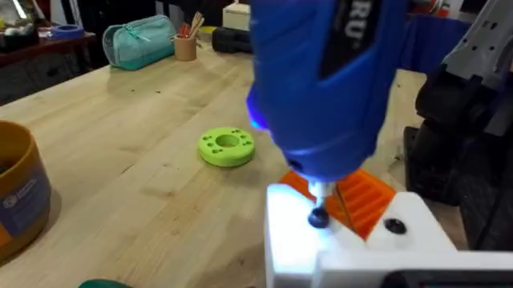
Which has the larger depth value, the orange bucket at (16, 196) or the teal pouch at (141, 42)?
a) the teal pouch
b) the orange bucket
a
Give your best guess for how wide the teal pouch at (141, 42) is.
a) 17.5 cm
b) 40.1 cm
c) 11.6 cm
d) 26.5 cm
c
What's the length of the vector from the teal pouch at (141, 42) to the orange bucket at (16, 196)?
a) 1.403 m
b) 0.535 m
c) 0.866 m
b
